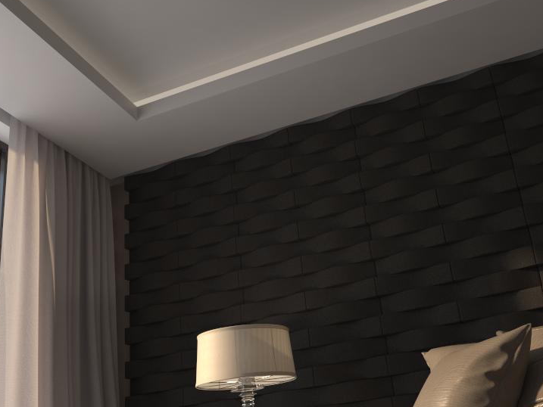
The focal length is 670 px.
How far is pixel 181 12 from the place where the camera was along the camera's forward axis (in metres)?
3.17

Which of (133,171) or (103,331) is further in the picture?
(133,171)

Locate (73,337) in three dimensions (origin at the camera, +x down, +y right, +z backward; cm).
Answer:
(74, -109, -375)

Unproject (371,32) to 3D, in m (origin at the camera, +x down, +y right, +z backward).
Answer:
(-0.84, 0.49, -3.22)

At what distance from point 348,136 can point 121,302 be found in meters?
1.77

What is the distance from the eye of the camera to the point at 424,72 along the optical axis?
3.50 m

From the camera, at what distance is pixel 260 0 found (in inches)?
123

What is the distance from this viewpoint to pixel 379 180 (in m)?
3.61

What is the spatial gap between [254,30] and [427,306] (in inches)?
64.0

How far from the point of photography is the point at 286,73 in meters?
3.41

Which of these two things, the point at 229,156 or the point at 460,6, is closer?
the point at 460,6

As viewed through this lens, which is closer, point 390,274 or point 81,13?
point 81,13

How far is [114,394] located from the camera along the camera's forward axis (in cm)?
390

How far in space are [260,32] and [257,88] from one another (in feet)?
0.98

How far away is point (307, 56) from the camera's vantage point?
11.0 ft

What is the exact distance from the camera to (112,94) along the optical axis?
3535 mm

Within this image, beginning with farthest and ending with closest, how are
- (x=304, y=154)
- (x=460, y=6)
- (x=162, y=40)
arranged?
(x=304, y=154) → (x=162, y=40) → (x=460, y=6)

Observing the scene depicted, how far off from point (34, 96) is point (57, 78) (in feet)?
0.74

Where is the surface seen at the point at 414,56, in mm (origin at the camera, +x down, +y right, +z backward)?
(-751, 731, -3348)

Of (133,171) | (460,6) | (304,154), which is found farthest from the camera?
(133,171)

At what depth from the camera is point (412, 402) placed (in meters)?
3.20

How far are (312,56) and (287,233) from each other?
1013mm

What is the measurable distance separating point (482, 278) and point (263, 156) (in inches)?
58.0
